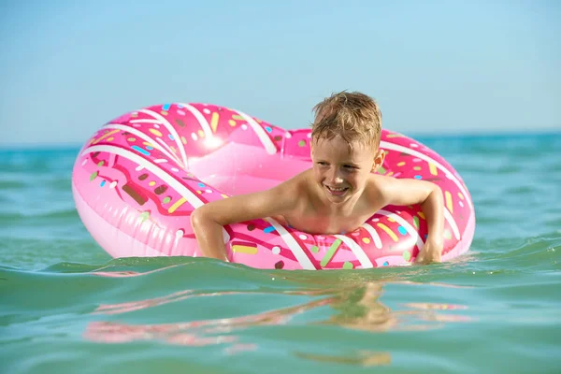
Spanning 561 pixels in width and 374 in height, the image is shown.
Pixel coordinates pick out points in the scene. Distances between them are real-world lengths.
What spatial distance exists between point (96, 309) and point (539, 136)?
1884 inches

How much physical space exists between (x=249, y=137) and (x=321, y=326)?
2.62 meters

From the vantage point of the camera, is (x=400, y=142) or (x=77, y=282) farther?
(x=400, y=142)

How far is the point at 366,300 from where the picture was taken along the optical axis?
248 cm

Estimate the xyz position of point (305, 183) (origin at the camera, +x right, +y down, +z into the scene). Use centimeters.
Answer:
(11, -1, 322)

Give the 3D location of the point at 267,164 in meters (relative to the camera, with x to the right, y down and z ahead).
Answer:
(-0.08, -0.15, 4.57)

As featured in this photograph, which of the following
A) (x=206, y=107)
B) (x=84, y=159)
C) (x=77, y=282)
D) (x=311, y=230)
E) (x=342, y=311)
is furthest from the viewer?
(x=206, y=107)

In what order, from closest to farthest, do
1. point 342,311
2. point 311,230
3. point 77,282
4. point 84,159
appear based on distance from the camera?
1. point 342,311
2. point 77,282
3. point 311,230
4. point 84,159

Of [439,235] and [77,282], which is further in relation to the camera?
[439,235]

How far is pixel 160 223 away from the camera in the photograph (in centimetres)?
332

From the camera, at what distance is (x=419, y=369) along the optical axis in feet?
6.00

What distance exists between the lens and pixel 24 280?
9.37ft

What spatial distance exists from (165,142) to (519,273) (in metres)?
2.16

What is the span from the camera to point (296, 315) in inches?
89.6

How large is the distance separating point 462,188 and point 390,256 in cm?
89

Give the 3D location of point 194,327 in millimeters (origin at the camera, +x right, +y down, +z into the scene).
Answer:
(-269, 437, 2184)

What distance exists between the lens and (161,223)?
131 inches

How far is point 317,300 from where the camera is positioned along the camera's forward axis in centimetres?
249

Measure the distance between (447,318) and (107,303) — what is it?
1.19 metres

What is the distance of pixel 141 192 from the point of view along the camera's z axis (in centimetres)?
348

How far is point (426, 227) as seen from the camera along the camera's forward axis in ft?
11.5

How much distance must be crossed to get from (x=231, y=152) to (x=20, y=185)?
753 cm

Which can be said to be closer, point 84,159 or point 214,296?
point 214,296
